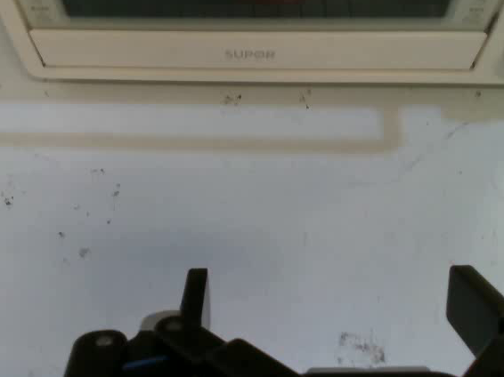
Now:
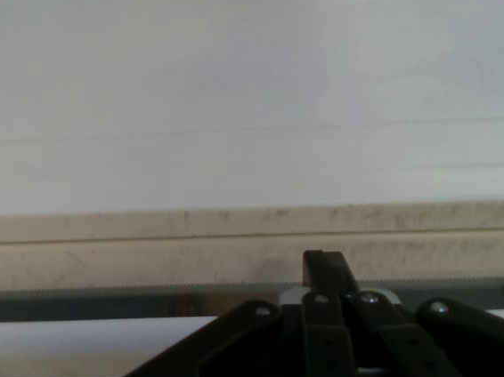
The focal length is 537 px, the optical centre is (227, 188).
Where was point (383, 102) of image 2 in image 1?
out of view
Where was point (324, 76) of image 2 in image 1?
out of view
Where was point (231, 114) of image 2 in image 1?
out of view
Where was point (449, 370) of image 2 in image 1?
on the gripper
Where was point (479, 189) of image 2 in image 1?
out of view
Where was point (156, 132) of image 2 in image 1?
out of view
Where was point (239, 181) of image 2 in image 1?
out of view
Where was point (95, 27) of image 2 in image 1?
out of view
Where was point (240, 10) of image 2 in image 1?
out of view
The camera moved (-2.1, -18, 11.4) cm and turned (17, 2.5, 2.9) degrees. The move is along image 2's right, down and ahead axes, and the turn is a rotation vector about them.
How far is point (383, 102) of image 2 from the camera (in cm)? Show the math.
Match in image 1: out of view, so can't triangulate
Depth ≈ 28.0 cm
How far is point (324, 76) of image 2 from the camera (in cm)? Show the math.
Match in image 1: out of view, so can't triangulate
Depth ≈ 30.4 cm
